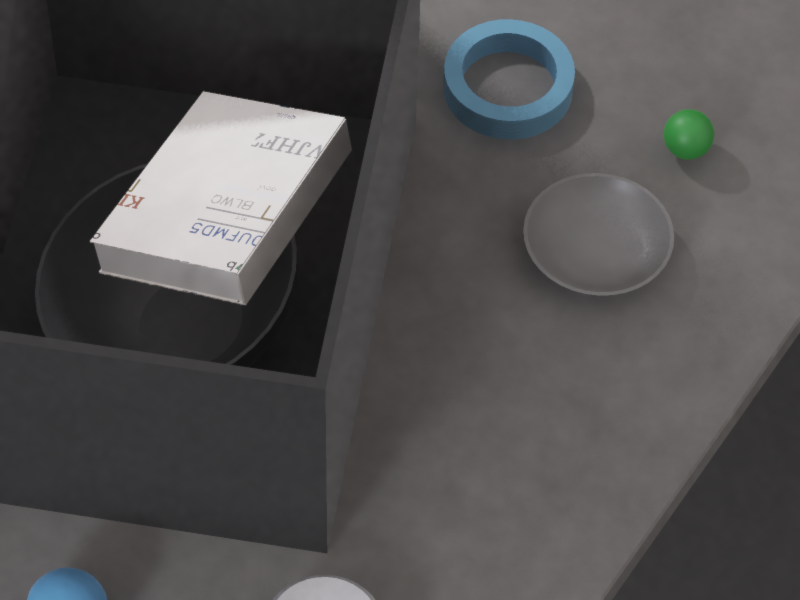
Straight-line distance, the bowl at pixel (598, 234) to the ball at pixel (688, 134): 0.11 m.
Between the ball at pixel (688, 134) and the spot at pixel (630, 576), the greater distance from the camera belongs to the spot at pixel (630, 576).
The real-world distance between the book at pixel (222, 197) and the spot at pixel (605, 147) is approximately 0.37 m.
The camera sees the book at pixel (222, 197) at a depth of 1.88 m.
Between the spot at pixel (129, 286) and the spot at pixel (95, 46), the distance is 0.21 m.
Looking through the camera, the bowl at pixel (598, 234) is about 2.05 m away.
